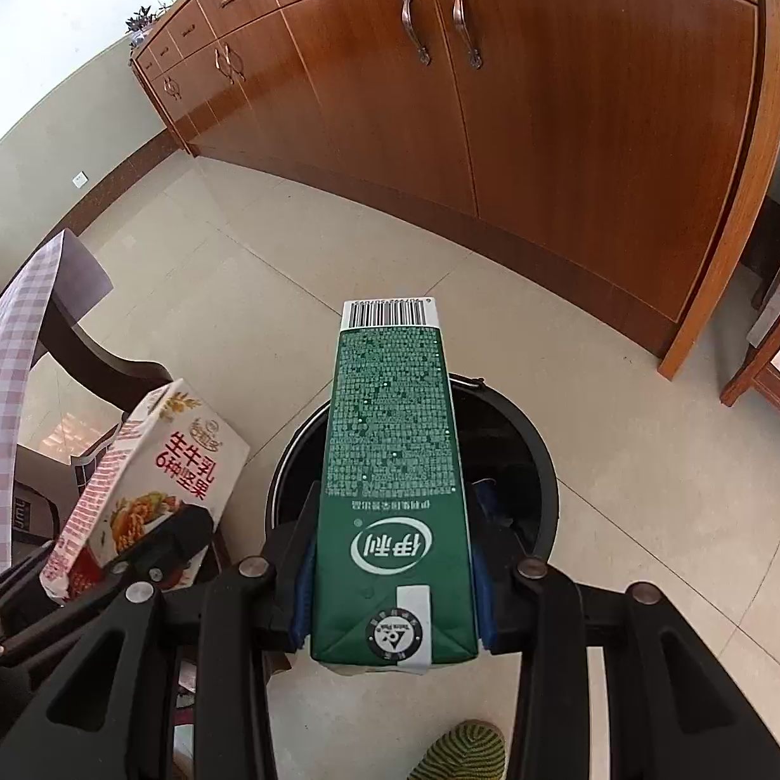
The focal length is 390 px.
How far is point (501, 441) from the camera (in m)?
0.345
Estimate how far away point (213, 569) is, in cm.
44.2
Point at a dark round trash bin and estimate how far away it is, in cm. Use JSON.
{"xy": [503, 449], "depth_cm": 35.2}
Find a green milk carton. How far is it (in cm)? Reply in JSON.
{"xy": [394, 586], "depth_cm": 8.0}
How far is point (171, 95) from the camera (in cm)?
115.4
